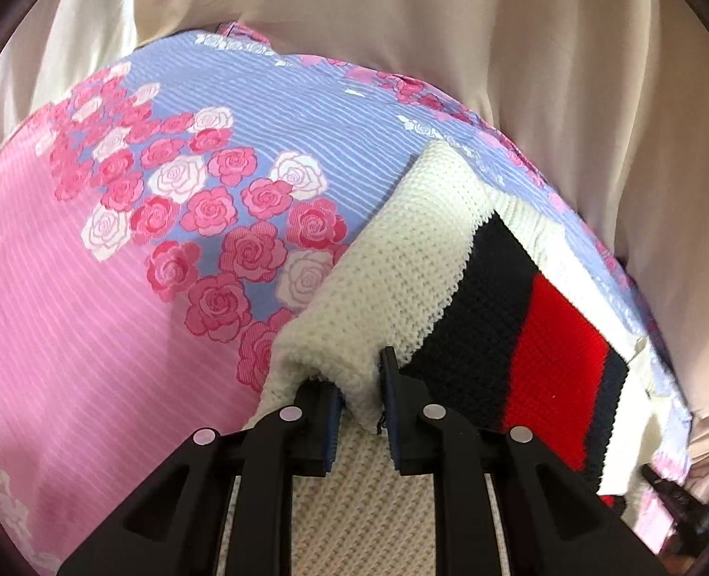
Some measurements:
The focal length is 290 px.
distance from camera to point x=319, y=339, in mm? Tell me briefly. I'd estimate 95 mm.
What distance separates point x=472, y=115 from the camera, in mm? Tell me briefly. Somewhere near 297 mm.
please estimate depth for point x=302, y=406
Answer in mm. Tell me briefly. Roughly 83 mm from the viewpoint.
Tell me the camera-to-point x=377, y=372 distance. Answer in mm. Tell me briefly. The depth is 101 mm.
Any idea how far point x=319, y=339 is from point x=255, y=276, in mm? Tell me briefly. Roughly 55 mm.
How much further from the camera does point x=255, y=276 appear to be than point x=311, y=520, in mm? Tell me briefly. Looks like 43 mm.
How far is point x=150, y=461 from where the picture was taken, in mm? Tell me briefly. Close to 81 mm.
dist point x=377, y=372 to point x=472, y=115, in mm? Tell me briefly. Just about 351 mm.
